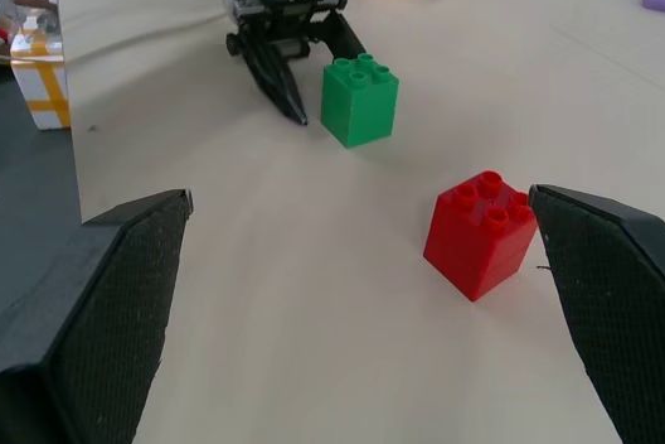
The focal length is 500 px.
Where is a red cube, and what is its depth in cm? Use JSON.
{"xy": [481, 232], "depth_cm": 19.3}
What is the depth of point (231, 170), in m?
0.271
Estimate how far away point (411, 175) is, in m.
0.276
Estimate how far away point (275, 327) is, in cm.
19.7
